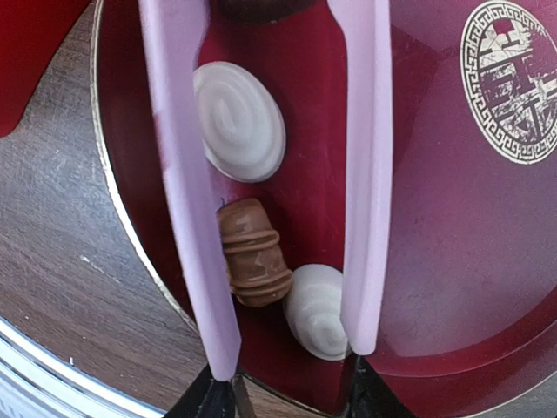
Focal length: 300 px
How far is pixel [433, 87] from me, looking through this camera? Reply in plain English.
I'd estimate 8.9 cm.
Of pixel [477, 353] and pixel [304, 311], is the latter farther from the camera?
Nope.
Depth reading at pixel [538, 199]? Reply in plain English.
I'd estimate 9.9 cm.
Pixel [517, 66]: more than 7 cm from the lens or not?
Yep.
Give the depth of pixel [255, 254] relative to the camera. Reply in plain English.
It's 8.5 cm away.
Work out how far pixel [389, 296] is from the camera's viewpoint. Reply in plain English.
10.6 cm.
